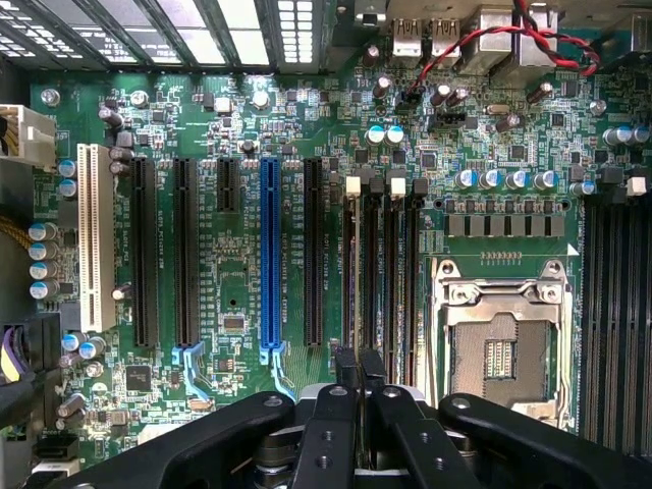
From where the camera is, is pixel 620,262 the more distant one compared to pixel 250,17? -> yes
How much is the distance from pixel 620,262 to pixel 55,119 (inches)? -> 11.5 inches
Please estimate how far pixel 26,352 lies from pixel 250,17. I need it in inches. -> 6.6 inches
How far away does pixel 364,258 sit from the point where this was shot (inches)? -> 7.9 inches
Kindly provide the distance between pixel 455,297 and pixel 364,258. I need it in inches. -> 2.0 inches
